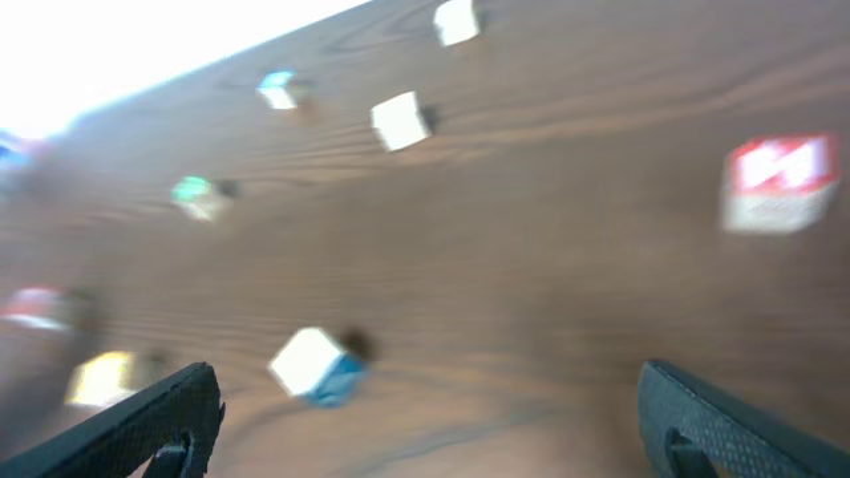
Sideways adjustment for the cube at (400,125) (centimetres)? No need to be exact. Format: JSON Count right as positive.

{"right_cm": -2}

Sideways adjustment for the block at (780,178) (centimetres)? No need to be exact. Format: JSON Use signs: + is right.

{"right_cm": 16}

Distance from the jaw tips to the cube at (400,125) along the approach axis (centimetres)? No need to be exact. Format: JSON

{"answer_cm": 28}

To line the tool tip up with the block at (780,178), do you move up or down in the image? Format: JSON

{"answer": "up"}

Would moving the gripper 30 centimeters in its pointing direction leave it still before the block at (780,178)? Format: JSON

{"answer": false}

